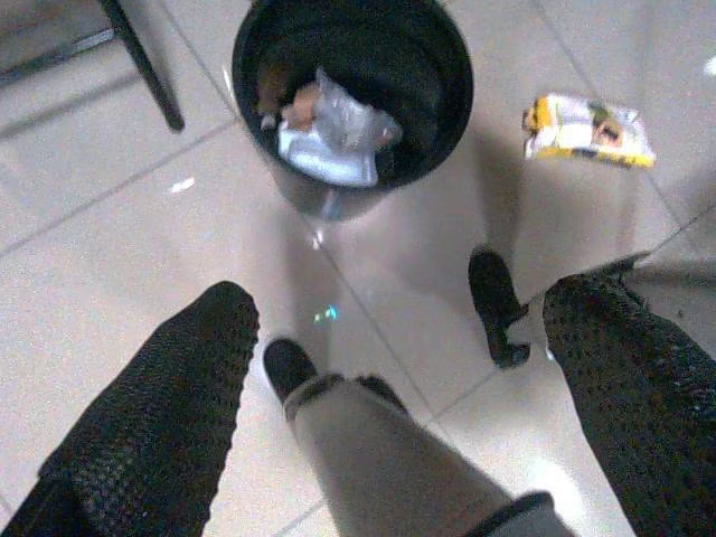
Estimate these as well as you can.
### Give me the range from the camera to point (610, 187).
73.7 cm

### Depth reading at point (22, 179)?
60.5 cm

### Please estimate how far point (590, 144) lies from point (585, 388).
72.5 cm

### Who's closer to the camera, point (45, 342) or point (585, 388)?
Point (585, 388)

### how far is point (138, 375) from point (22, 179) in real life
69.9 cm

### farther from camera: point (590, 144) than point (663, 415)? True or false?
True

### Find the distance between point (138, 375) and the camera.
6.6 cm

